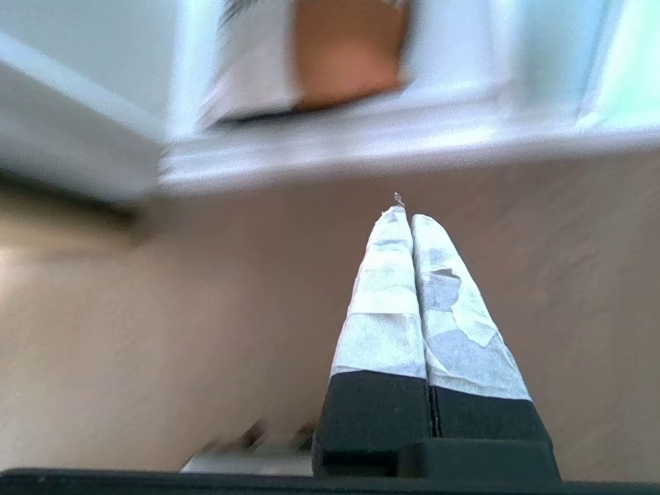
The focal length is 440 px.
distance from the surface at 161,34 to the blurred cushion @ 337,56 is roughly 0.526 m
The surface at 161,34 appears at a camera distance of 1.042 m.
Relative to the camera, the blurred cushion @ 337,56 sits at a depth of 0.740 m.
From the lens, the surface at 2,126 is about 0.753 m away.
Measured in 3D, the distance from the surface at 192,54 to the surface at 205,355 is 0.697 m.
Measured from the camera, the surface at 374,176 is 0.941 m away.
